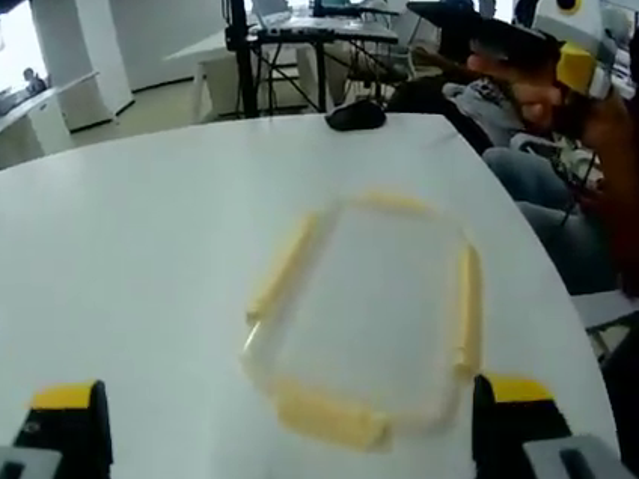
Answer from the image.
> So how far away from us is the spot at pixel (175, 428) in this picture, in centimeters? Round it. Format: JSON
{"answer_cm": 16}
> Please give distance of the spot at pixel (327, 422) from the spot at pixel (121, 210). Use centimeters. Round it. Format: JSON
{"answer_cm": 33}
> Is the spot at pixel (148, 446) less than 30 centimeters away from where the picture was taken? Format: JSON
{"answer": true}
